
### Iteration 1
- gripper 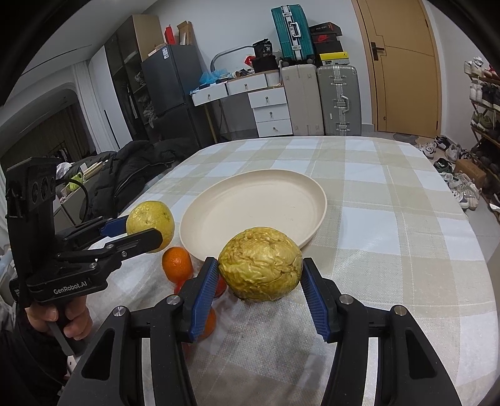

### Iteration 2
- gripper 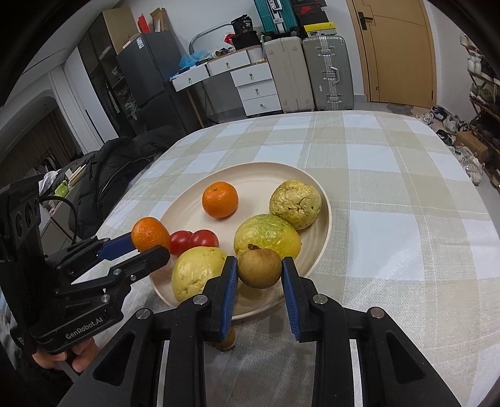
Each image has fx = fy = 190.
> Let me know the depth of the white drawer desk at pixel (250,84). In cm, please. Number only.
145.2
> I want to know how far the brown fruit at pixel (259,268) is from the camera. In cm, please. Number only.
11.4
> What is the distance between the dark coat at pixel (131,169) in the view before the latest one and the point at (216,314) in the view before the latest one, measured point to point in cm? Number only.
79.1
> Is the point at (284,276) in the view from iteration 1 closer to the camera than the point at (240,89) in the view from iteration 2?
yes
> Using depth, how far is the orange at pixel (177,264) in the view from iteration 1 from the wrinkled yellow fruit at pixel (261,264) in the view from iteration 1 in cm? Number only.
13.0
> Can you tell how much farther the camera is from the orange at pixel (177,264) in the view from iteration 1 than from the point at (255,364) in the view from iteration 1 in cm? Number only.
6.2
